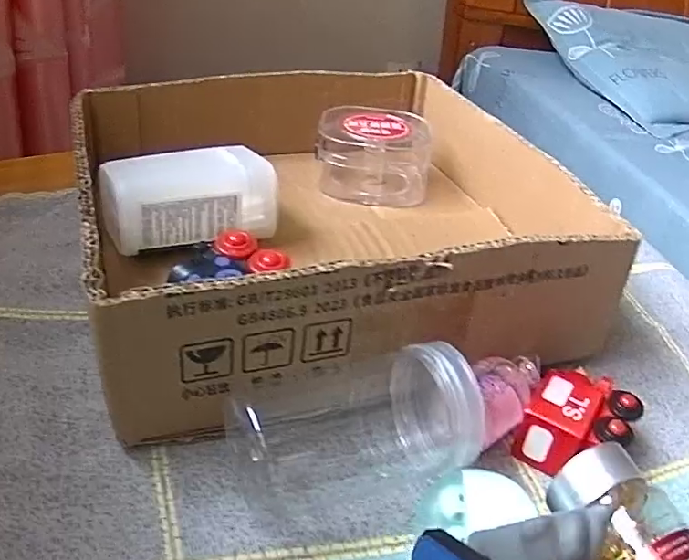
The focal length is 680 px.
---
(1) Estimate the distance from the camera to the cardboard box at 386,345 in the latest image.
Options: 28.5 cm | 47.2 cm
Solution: 28.5 cm
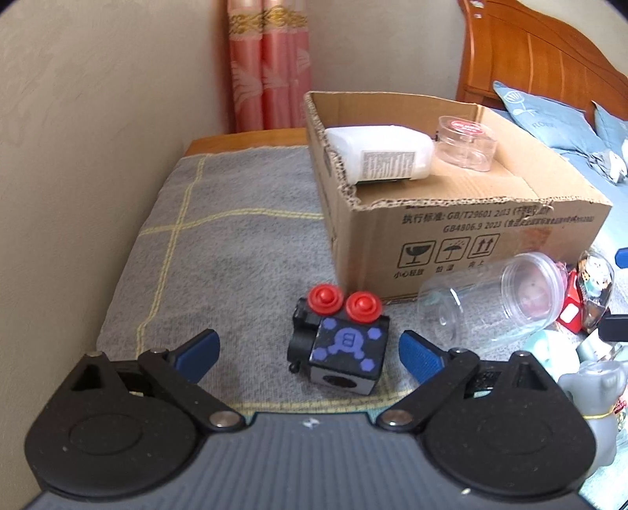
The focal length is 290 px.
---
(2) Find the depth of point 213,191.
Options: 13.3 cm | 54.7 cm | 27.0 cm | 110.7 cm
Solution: 27.0 cm
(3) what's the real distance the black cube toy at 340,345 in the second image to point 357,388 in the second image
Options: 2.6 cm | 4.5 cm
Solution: 2.6 cm
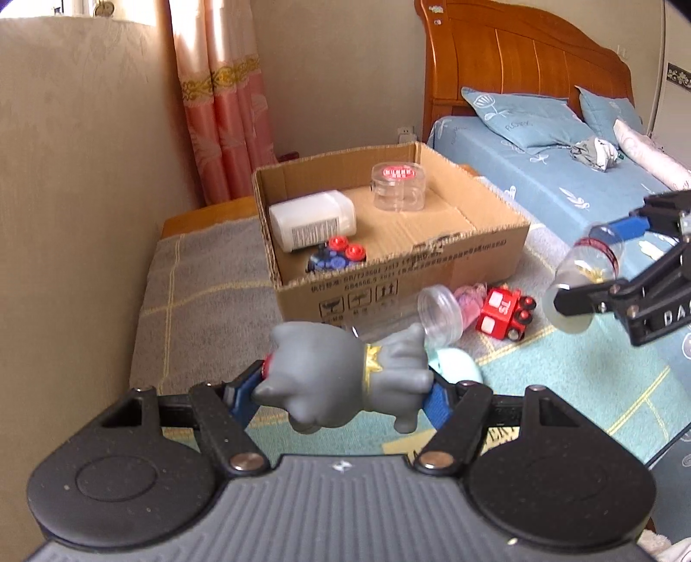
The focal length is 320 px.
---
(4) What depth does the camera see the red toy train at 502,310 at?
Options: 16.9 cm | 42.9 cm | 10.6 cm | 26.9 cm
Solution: 26.9 cm
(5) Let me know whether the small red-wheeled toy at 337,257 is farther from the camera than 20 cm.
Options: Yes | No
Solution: Yes
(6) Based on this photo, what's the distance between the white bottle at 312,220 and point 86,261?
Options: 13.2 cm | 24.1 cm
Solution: 24.1 cm
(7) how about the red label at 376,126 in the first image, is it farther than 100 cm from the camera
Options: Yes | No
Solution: No
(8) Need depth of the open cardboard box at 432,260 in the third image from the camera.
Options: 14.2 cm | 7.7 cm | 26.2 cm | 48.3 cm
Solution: 26.2 cm
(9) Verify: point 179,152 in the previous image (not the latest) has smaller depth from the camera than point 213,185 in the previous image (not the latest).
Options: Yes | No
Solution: No
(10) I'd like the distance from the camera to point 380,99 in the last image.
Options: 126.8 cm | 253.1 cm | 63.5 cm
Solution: 126.8 cm
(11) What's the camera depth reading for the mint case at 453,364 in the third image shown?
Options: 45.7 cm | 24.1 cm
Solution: 24.1 cm
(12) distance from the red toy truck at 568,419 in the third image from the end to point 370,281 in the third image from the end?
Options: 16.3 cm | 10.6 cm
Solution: 10.6 cm
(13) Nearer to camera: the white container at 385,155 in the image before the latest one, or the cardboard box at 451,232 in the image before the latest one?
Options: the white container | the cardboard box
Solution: the cardboard box
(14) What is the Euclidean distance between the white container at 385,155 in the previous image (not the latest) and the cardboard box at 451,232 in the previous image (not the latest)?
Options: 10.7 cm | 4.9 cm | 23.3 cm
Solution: 10.7 cm
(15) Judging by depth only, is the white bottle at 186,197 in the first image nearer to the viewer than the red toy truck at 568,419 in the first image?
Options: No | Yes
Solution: No
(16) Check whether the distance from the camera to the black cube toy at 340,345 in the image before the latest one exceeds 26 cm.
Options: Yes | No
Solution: No
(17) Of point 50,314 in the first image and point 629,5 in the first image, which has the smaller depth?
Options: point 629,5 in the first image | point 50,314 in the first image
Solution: point 50,314 in the first image
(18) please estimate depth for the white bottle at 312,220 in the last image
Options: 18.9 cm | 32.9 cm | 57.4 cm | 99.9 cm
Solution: 32.9 cm
